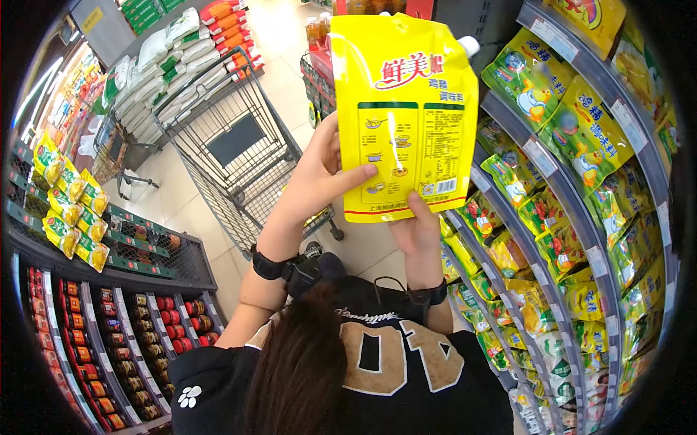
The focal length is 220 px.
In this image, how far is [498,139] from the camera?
1.521ft

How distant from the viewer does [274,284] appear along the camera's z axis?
29.4cm

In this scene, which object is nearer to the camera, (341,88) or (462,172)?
(341,88)

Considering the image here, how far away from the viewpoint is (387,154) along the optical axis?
22.1 cm

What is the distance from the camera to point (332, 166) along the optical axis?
25.3cm

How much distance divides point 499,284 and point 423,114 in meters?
0.713

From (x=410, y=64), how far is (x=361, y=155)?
0.107 m

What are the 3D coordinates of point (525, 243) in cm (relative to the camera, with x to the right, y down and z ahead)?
(44.1, 9.7, 41.3)

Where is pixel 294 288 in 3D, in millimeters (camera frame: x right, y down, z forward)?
(-75, 122, 302)

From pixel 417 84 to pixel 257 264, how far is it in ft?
0.926

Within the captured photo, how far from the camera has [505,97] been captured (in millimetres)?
289

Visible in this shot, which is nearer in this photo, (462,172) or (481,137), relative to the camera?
(462,172)

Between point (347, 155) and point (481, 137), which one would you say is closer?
point (347, 155)

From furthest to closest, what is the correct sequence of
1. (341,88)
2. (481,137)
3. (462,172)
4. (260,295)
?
(481,137), (260,295), (462,172), (341,88)

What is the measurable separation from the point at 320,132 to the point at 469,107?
0.172 metres

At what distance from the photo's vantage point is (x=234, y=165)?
1037 mm

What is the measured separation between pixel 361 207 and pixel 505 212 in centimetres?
42.4

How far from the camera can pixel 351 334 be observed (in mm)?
245

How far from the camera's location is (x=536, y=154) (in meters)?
0.286

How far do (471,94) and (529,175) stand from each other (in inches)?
13.62

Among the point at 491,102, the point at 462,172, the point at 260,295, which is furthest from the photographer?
the point at 491,102

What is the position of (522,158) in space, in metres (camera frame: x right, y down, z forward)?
(0.409, -0.108, 0.394)

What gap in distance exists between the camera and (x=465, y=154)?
9.51 inches
